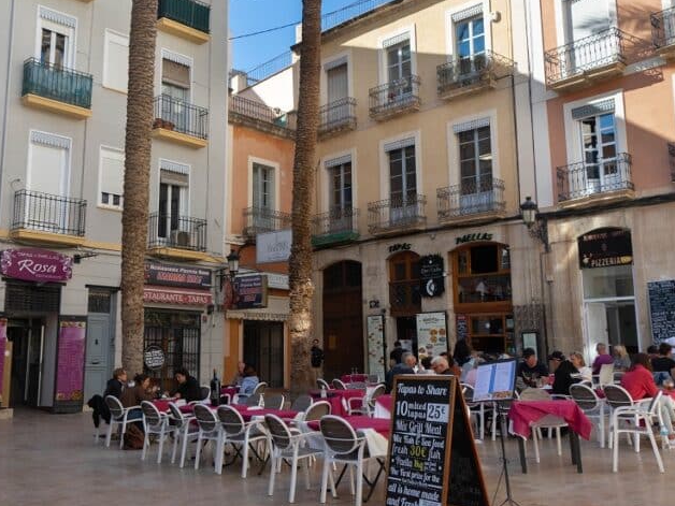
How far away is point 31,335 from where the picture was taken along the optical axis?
1843 centimetres

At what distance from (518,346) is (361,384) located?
599cm

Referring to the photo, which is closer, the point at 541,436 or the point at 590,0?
the point at 541,436

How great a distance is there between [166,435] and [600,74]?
1401 cm

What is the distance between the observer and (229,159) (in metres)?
22.9

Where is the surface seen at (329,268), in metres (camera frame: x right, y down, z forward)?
(-0.30, 0.50, 25.35)

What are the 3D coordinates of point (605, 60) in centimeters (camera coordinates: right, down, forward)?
(648, -469, 1871)

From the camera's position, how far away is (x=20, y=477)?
8.78m

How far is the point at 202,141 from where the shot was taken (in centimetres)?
2109

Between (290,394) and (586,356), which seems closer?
(290,394)

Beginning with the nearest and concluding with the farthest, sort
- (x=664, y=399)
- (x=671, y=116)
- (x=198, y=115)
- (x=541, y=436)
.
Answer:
(x=664, y=399) < (x=541, y=436) < (x=671, y=116) < (x=198, y=115)

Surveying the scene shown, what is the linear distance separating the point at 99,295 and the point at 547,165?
1212 centimetres

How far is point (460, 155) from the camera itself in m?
22.1

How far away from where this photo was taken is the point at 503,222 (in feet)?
68.0

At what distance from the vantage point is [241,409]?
9.82 metres

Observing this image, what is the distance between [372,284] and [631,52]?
31.7ft

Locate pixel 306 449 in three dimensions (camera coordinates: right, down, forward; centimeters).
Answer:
(-35, 220, 848)

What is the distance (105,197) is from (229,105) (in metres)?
6.43

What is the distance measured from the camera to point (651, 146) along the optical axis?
60.2ft

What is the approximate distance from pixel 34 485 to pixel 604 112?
53.2 ft

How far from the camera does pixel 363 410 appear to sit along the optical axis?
1114cm

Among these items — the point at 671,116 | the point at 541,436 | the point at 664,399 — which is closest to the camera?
the point at 664,399
